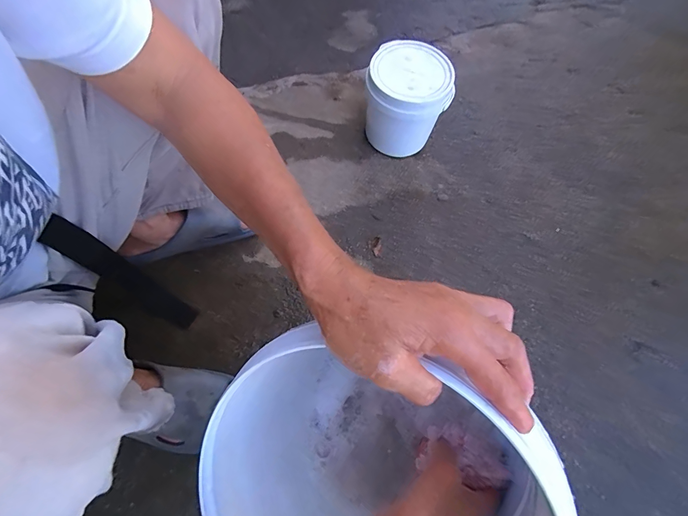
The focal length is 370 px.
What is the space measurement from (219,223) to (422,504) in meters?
0.471

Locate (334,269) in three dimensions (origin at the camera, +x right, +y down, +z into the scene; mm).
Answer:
(-6, 7, 237)

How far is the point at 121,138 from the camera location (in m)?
0.354

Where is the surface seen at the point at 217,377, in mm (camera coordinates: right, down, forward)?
(-176, 165, 515)

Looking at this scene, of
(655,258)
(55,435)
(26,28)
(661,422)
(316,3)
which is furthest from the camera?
(316,3)

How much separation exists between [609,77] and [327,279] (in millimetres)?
911

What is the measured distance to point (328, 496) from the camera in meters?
0.401

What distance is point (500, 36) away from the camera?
835 millimetres

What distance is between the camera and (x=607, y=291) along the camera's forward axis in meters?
0.611

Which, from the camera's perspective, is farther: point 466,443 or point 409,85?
point 409,85

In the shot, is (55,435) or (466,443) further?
(466,443)

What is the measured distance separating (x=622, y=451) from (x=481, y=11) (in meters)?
0.921

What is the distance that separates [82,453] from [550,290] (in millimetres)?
643

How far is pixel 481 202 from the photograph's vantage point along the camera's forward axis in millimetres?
685

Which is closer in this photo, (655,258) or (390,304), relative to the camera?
(390,304)

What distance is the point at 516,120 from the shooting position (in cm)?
75.1

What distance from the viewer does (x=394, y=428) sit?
18.26 inches

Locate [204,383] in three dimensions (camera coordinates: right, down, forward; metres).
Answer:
(-0.189, 0.169, 0.502)

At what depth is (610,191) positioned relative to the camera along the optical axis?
27.49 inches

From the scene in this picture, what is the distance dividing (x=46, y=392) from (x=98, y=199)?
0.271 m

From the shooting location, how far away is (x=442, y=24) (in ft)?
2.779

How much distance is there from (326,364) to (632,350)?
19.17 inches

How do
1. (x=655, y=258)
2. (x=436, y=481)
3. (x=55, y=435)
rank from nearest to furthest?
(x=55, y=435) < (x=436, y=481) < (x=655, y=258)
